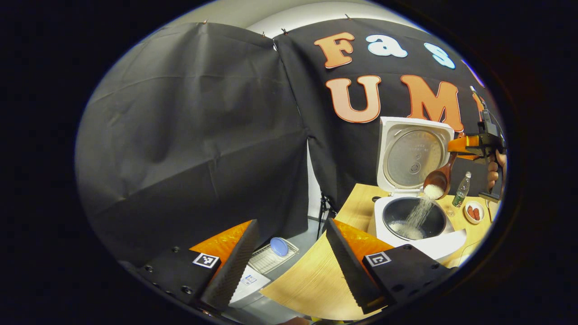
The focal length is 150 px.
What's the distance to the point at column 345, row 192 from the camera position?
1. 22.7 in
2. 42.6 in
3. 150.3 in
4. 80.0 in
2. 42.6 in
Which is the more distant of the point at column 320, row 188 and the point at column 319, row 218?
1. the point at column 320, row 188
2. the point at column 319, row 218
2. the point at column 319, row 218
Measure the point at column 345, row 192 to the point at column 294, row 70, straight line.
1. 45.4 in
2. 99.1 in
1. 45.4 in
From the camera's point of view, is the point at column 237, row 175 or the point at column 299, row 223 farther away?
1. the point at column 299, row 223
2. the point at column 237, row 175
1. the point at column 299, row 223
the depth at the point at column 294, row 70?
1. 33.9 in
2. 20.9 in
1. 33.9 in
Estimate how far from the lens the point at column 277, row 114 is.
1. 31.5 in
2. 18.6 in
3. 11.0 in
1. 31.5 in
